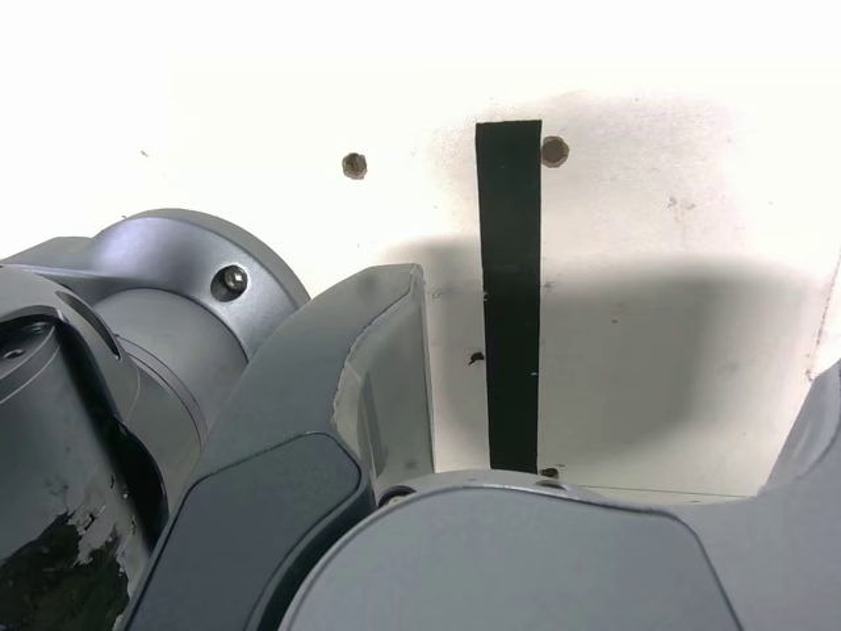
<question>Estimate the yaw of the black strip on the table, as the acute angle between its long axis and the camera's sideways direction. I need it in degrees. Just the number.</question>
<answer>85</answer>
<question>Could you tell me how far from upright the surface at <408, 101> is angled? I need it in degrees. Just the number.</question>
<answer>90</answer>
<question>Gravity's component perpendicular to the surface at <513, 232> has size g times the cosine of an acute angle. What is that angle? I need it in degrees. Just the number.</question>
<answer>0</answer>
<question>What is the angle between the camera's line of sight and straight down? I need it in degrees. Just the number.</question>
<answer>30</answer>
